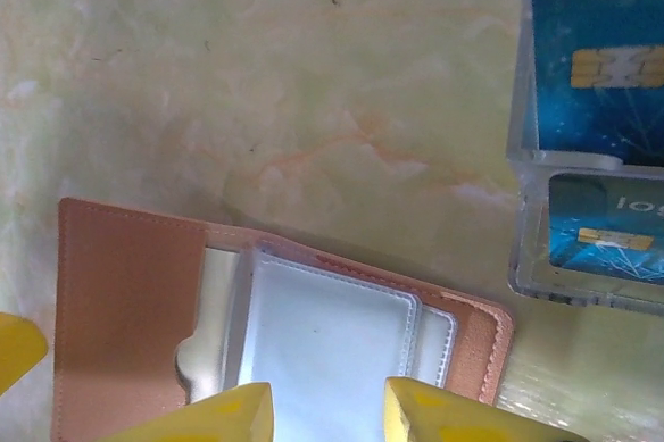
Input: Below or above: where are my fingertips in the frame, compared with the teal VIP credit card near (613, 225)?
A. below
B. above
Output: A
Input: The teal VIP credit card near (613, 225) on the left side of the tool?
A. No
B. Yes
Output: A
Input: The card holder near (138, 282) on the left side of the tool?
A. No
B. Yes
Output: B
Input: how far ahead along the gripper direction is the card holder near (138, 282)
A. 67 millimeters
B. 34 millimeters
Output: A
